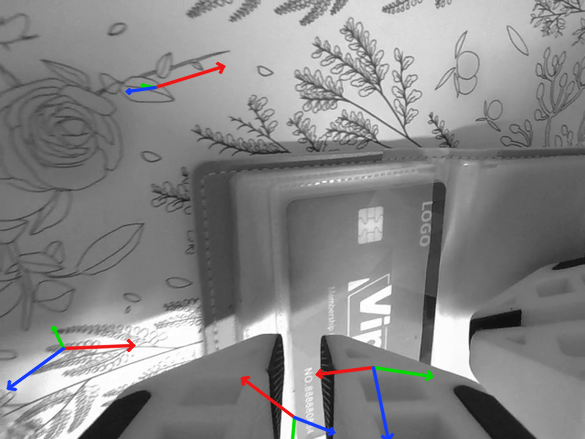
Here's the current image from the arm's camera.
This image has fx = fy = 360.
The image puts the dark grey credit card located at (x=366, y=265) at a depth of 11 centimetres.
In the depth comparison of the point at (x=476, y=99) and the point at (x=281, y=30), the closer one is the point at (x=281, y=30).
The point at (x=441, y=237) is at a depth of 12 centimetres.
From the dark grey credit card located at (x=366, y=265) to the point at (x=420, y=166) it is 4 centimetres.
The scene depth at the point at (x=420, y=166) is 11 centimetres.
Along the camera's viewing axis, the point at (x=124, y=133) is 9 centimetres out.
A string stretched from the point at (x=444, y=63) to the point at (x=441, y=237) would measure 6 centimetres.
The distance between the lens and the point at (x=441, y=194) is 12 centimetres.
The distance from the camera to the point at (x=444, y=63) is 11 centimetres.
